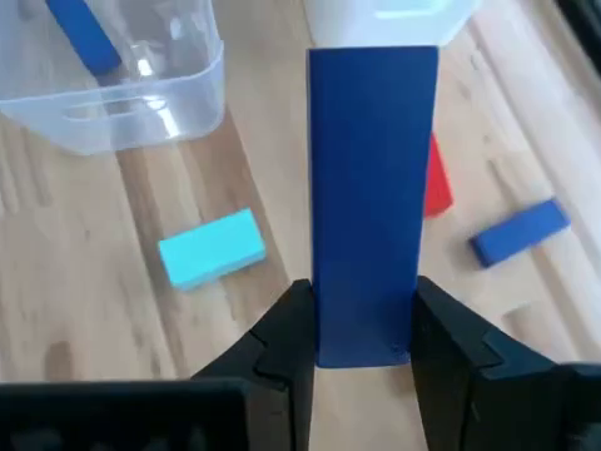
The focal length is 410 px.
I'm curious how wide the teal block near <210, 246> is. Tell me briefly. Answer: Edge to edge, the teal block near <210, 246> spans 1.4 inches.
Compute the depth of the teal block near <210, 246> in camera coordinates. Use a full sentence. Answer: The teal block near <210, 246> is at a depth of 9.9 inches.
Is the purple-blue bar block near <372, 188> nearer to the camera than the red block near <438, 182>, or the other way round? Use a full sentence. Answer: Comparing the red block near <438, 182> with the purple-blue bar block near <372, 188>, the nearer to the camera is the purple-blue bar block.
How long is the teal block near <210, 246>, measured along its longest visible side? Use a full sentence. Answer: The estimate for the length of the teal block near <210, 246> is 2.4 inches.
